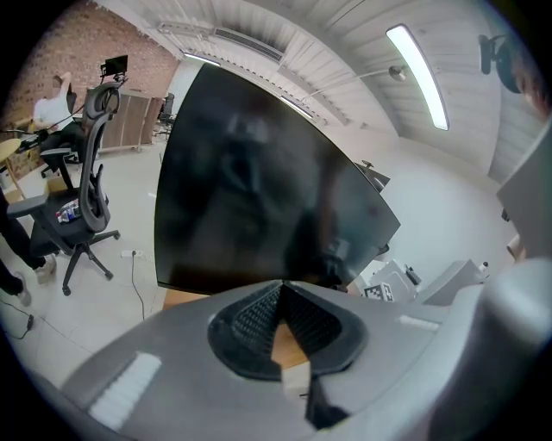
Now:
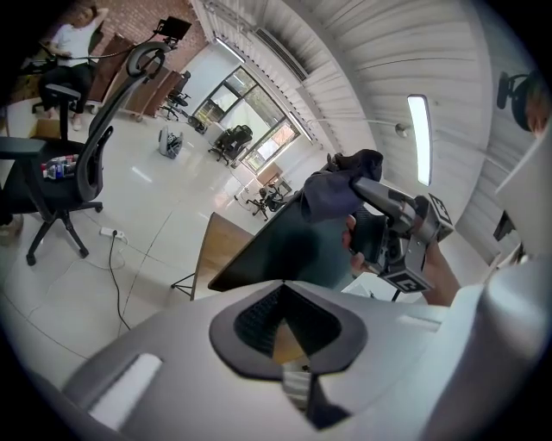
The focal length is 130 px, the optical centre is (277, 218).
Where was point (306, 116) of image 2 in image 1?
[299, 95]
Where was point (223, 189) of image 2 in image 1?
hidden
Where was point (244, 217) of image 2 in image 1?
hidden
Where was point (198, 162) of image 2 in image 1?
hidden
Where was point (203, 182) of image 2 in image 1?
hidden
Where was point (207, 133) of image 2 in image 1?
hidden
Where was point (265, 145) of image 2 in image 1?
hidden
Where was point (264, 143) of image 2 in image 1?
hidden
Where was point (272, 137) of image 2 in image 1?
hidden
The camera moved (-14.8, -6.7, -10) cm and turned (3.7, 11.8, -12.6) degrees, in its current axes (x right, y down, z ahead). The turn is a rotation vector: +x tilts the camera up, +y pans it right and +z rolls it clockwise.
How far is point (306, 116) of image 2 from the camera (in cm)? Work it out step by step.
Match in image 1: (299, 95)
Lens distortion: too large to triangulate
Depth by eye ≈ 365.1 cm
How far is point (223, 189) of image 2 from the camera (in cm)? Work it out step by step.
Match in image 1: hidden, so can't triangulate
Depth by eye ≈ 231.5 cm
